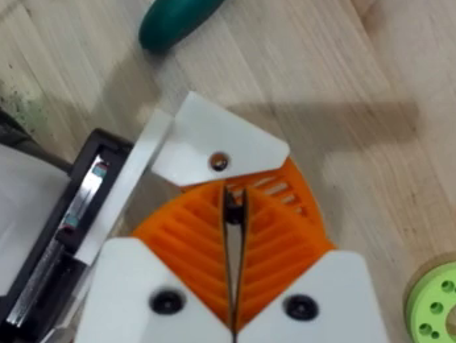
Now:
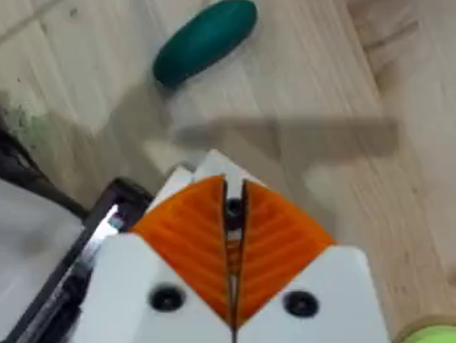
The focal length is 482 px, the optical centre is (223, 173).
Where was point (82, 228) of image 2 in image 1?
[68, 180]
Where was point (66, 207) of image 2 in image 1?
[52, 164]
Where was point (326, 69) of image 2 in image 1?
[311, 17]
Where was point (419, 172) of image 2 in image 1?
[417, 110]
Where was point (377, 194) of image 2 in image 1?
[377, 137]
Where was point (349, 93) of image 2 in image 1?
[338, 38]
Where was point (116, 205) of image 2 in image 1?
[99, 154]
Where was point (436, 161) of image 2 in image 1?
[433, 97]
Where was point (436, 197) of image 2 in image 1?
[437, 133]
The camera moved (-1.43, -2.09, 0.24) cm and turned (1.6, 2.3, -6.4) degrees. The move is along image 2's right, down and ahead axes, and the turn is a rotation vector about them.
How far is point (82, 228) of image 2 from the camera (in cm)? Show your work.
Same point in image 1: (68, 180)
Lens distortion: small
Without the rotation = (68, 180) rotated by (-1.6, -2.3, 6.4) degrees = (46, 175)
Shift in y = 175 − 228 = -53 px
Pixels from centre = 175 − 173 = 2 px
Depth = (focal length × move down − pixels from centre × move ahead) ÷ shift = (482 × (-2.09) − 2 × 0.24) ÷ (-53) = (-1007.38 − 0.48) ÷ (-53) = -1007.86 ÷ (-53) = 19.0 cm
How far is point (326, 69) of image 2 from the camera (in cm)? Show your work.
Same point in image 1: (311, 17)
Lens distortion: small
Without the rotation = (311, 17) rotated by (-1.6, -2.3, 6.4) degrees = (306, 42)
Shift in y = 42 − 69 = -27 px
Pixels from centre = 42 − 173 = -131 px
Depth = (focal length × move down − pixels from centre × move ahead) ÷ shift = (482 × (-2.09) − (-131) × 0.24) ÷ (-27) = (-1007.38 − (-31.44)) ÷ (-27) = -975.94 ÷ (-27) = 36.1 cm
